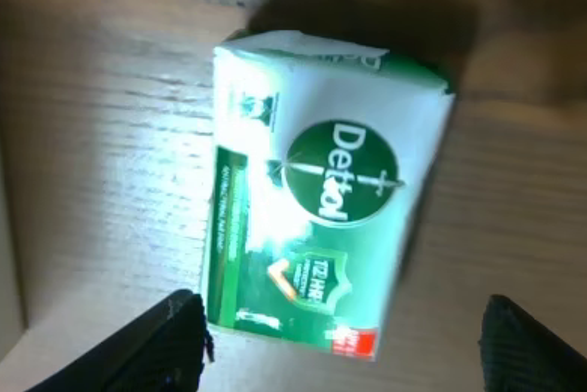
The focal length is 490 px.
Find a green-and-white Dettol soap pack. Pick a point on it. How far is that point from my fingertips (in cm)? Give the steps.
Where the fingertips would meet: pixel (336, 334), depth ≈ 9.5 cm
Green-and-white Dettol soap pack: pixel (333, 106), depth ≈ 11.1 cm
Ahead = object depth − fingertip depth = 11.1 − 9.5 = 1.6 cm
Right of the fingertips ≈ -0.1 cm
Down from the fingertips ≈ -4.6 cm
Distance = √(ahead² + right² + down²) = √(1.6² + (-0.1)² + (-4.6)²) = 4.9 cm
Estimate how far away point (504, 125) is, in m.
0.14
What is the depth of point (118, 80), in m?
0.14
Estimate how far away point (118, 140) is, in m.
0.15
